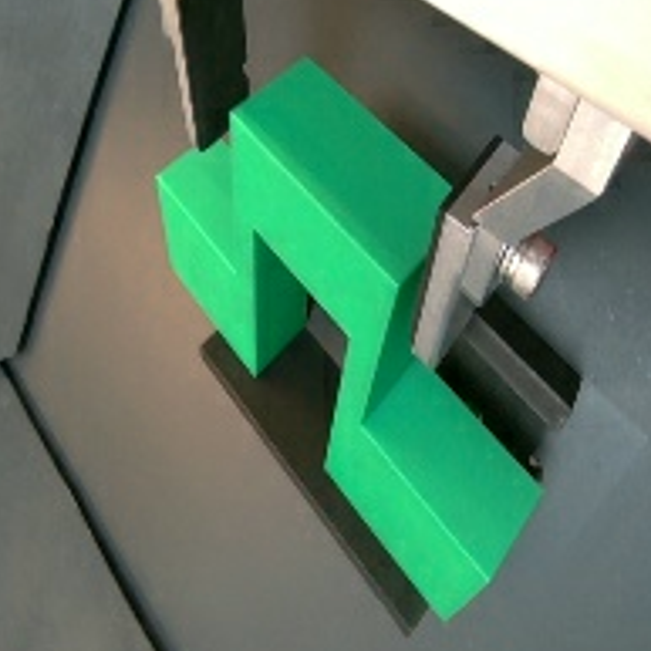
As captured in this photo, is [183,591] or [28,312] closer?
[183,591]

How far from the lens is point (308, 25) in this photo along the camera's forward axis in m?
0.23

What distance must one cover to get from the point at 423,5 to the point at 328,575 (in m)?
0.19

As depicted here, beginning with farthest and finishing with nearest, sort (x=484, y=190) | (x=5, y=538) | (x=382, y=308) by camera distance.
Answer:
(x=5, y=538)
(x=382, y=308)
(x=484, y=190)

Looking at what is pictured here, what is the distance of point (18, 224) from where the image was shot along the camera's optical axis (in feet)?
1.03

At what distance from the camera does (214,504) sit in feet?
0.91

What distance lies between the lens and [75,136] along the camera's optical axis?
30.1 cm

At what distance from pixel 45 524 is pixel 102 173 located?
0.556 feet

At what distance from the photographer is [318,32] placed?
0.23m

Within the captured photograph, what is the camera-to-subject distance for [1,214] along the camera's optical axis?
0.31 metres

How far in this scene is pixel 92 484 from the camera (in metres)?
0.33

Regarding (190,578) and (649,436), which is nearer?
(649,436)

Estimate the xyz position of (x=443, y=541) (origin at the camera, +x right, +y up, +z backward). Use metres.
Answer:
(0.036, -0.049, -0.162)

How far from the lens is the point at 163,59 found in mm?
275

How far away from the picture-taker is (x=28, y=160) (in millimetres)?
301

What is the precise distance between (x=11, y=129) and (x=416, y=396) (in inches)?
10.40

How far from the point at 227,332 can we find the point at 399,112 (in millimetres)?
99

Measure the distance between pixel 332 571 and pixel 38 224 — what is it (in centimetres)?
23.7

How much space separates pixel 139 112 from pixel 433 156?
0.553 ft

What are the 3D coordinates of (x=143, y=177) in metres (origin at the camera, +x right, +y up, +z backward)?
(-0.102, 0.062, -0.288)

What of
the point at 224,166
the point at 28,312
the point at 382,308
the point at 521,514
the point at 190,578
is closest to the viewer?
the point at 382,308

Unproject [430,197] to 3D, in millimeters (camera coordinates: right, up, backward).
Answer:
(27, 25, -138)

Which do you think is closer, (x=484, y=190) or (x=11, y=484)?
(x=484, y=190)
